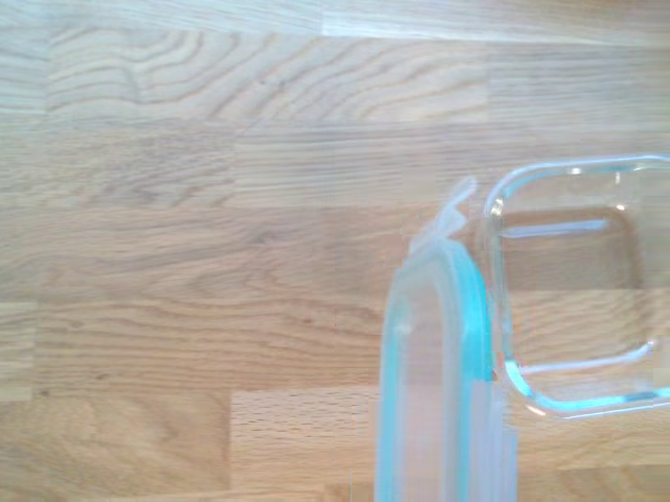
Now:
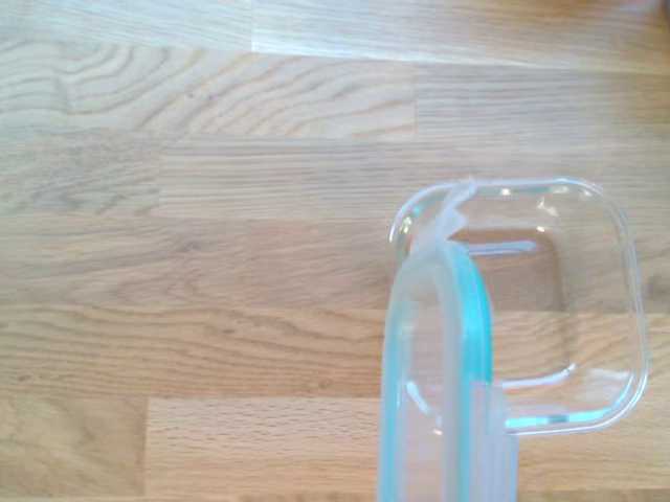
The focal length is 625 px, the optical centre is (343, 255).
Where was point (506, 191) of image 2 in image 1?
[581, 172]
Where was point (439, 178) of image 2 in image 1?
[513, 160]
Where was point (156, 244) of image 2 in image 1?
[232, 234]
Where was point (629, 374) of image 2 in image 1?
out of view
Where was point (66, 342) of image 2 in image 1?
[147, 336]
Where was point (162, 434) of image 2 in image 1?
[247, 427]
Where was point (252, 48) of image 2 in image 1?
[323, 31]
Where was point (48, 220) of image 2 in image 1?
[123, 212]
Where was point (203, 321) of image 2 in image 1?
[283, 311]
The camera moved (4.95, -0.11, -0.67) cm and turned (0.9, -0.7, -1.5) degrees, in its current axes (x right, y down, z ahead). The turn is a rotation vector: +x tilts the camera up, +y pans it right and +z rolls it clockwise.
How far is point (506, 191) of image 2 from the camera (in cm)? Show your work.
Match in image 1: (581, 172)
Lens distortion: small
With the camera's turn undone = (581, 172) rotated by (-0.9, 0.7, 1.5) degrees = (591, 188)
Parallax in x = 591 - 506 = 85 px
Pixels from centre = 591 - 343 = 248 px
Depth = (focal length * move right - pixels from centre * move ahead) / parallax = (625 * 4.95 - 248 * (-0.67)) / 85 = (3093.75 - (-166.16)) / 85 = 3259.91 / 85 = 38.4 cm
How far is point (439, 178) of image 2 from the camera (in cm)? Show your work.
Match in image 1: (513, 160)
Lens distortion: small
With the camera's turn undone = (513, 160) rotated by (-0.9, 0.7, 1.5) degrees = (523, 174)
Parallax in x = 523 - 439 = 84 px
Pixels from centre = 523 - 343 = 180 px
Depth = (focal length * move right - pixels from centre * move ahead) / parallax = (625 * 4.95 - 180 * (-0.67)) / 84 = (3093.75 - (-120.6)) / 84 = 3214.35 / 84 = 38.3 cm
